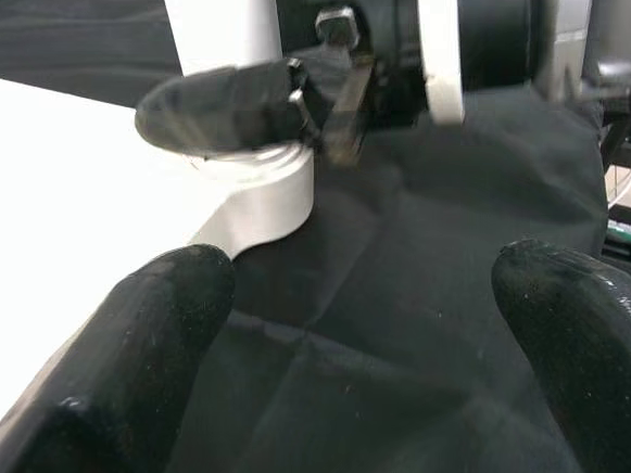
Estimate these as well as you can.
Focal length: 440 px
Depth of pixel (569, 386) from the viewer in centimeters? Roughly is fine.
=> 7 centimeters.
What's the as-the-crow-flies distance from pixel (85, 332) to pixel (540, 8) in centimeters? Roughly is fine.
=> 12 centimeters.
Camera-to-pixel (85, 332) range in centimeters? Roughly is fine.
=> 6 centimeters.
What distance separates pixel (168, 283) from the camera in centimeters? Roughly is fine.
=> 7 centimeters.
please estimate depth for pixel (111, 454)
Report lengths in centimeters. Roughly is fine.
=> 6 centimeters.
